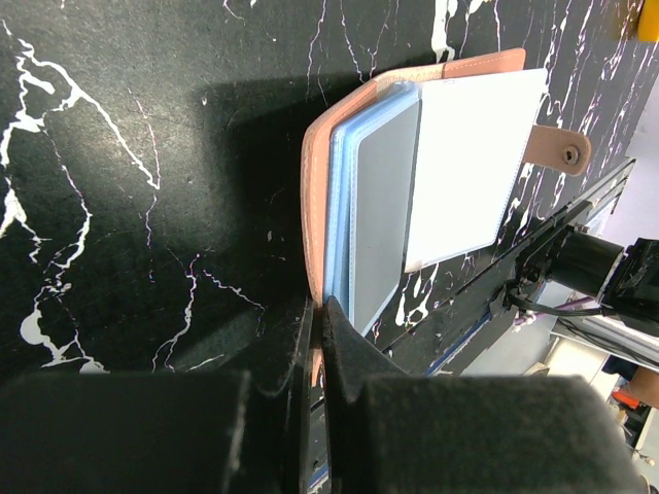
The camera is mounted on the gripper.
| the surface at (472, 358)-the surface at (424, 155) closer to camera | surface at (424, 155) |
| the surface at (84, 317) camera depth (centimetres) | 11 |
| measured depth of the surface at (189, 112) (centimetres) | 11 |
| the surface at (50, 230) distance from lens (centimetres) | 9 |
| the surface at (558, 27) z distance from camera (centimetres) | 25 |
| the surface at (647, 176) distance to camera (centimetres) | 61 |
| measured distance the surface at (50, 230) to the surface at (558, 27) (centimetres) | 29 |
